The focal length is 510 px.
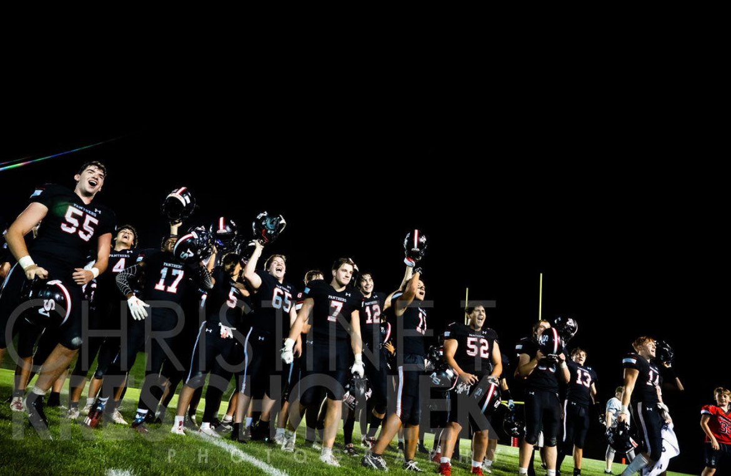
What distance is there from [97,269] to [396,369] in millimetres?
5153

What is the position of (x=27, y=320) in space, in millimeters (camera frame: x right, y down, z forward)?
(-2849, 700, 4332)

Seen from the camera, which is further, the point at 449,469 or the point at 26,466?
the point at 449,469

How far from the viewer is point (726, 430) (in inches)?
406

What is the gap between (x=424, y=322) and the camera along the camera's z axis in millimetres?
7617

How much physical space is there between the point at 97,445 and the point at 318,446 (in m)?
3.65

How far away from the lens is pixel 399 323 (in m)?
7.28

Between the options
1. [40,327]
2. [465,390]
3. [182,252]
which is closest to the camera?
[40,327]

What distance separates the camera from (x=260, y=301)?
6957mm

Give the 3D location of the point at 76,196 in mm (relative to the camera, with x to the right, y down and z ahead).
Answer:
(-2659, -385, 4734)

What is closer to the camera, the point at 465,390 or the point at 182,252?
the point at 182,252

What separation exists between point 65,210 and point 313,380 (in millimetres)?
3070

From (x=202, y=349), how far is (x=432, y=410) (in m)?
4.72

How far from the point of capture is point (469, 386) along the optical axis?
7172 millimetres

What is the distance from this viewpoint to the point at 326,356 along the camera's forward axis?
595 centimetres

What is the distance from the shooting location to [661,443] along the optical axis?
24.3 feet

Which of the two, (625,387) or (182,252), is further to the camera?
(625,387)

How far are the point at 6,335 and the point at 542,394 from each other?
6.74 metres

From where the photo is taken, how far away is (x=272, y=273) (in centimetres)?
750

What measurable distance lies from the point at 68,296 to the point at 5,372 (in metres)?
10.6

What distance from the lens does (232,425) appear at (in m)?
7.26

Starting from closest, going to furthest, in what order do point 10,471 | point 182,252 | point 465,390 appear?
point 10,471, point 182,252, point 465,390

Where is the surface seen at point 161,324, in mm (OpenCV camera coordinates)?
(-2258, 961, 5695)
